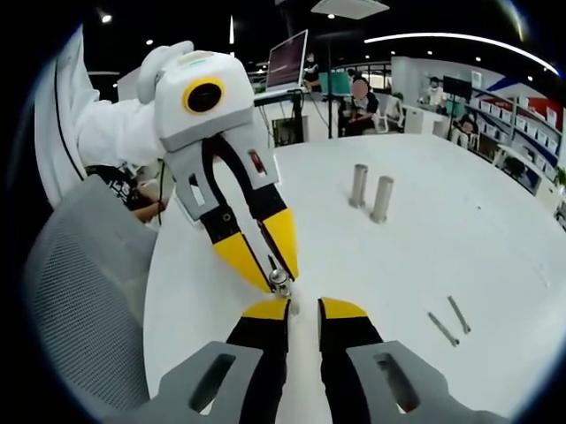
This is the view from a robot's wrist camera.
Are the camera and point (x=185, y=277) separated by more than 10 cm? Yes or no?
Yes
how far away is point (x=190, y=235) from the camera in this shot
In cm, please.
25.3
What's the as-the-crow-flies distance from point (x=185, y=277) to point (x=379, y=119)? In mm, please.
2617
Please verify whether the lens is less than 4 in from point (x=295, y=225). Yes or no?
No
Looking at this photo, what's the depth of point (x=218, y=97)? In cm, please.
9.5
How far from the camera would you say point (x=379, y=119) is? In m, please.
2.052
